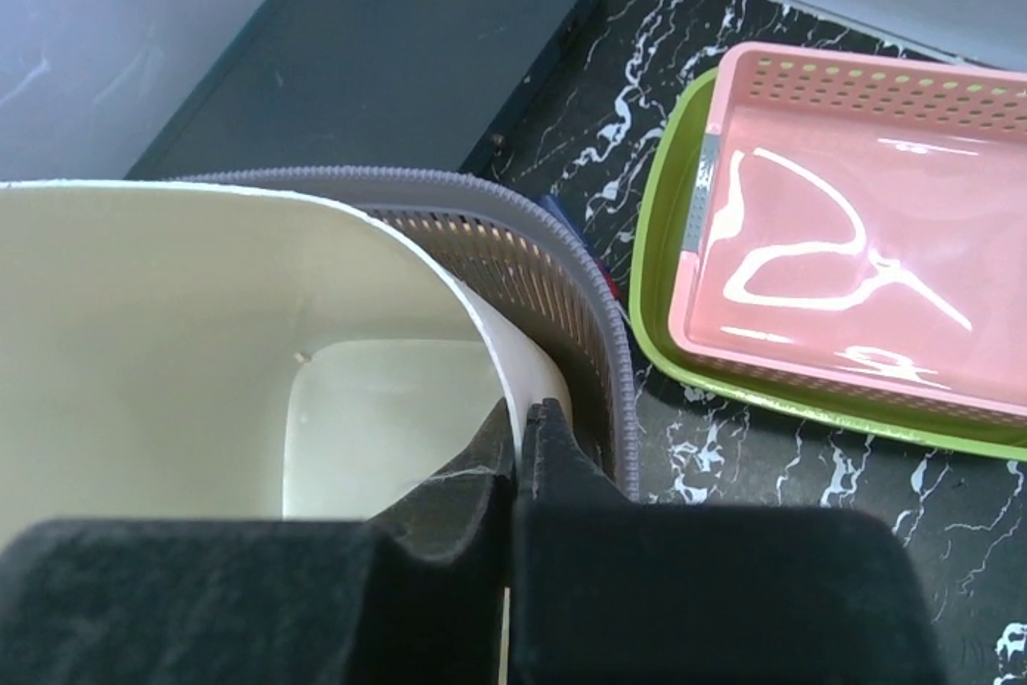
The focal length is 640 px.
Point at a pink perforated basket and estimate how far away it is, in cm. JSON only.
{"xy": [928, 197], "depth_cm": 48.4}
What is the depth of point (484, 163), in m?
0.594
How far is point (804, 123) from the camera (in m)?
0.495
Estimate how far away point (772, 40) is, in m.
0.610
